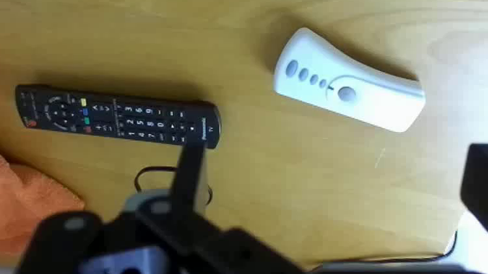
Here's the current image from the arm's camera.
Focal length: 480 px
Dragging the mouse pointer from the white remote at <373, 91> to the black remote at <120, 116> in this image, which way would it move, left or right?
left
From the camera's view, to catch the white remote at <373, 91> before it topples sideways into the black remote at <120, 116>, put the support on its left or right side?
left
